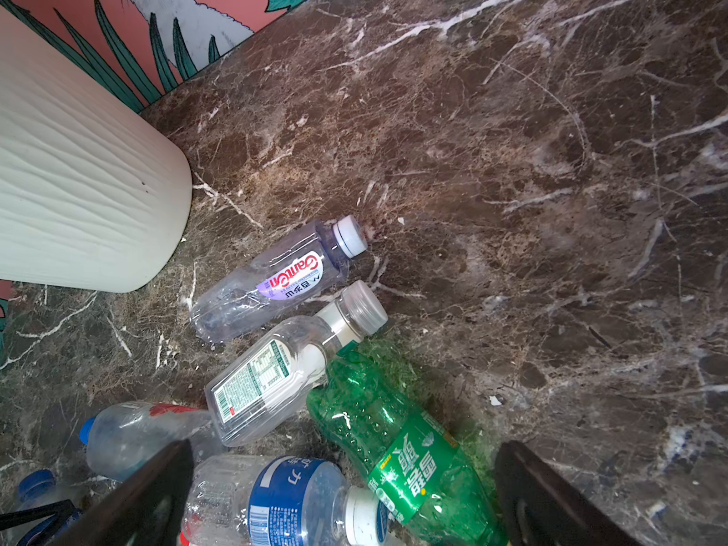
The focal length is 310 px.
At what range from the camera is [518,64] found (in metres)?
0.28

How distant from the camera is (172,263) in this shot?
15.18 inches

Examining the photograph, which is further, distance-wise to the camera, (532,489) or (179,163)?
(179,163)

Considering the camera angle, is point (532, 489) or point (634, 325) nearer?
point (532, 489)

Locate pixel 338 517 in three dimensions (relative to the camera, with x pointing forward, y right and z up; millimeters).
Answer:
(208, -19, -159)

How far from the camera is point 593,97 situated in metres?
0.26

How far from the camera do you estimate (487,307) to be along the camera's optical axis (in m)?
0.25

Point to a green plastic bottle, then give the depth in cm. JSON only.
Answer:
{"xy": [401, 439], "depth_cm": 19.1}

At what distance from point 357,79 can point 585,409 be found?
350mm

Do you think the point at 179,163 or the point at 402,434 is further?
the point at 179,163

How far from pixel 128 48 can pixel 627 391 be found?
2.285 ft

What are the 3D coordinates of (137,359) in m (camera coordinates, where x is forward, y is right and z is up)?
(0.370, -0.293, -0.104)

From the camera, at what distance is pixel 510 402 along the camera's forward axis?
8.89 inches

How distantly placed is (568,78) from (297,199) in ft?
0.85

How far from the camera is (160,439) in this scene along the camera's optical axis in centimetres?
25.1

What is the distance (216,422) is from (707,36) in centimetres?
45.0

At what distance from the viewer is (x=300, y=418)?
0.28m

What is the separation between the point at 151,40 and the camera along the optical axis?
1.459 feet
